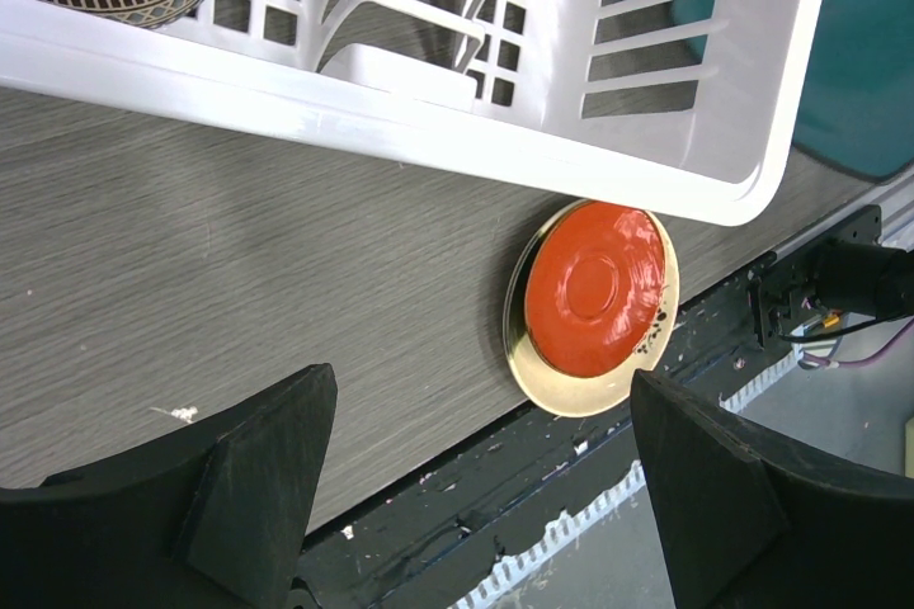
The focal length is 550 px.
[request] Which way in the image, up or down, should the robot move the red saucer at [596, 279] to put it at the dish rack at [495, 132]?
[reply] up
[request] Is the dish rack at [495, 132] supposed to come closer to the camera or go farther from the camera to get to the red saucer at [596, 279]?
[reply] farther
[request] Which lateral direction should the end effector move to get clear of the red saucer at [596, 279]?
[reply] left
